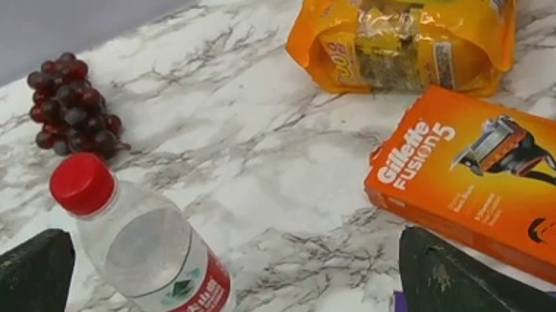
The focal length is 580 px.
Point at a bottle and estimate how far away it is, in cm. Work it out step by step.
Location: (140, 242)
Opposite edges: (100, 274), (181, 212)
Apparent span = sqrt((181 - 100)^2 + (274 - 212)^2) = 102 px
Actual span: about 6.1 cm
Distance from the camera = focal length * actual span / apparent span = 580 * 6.1 / 102 = 34.7 cm
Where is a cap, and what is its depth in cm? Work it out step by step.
Location: (81, 180)
Opposite edges: (60, 163), (103, 205)
Apparent span = sqrt((103 - 60)^2 + (205 - 163)^2) = 60 px
Actual span: about 3.3 cm
Distance from the camera = focal length * actual span / apparent span = 580 * 3.3 / 60 = 31.9 cm
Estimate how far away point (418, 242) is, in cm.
13.0
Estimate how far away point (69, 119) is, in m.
0.545
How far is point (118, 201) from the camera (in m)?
0.319
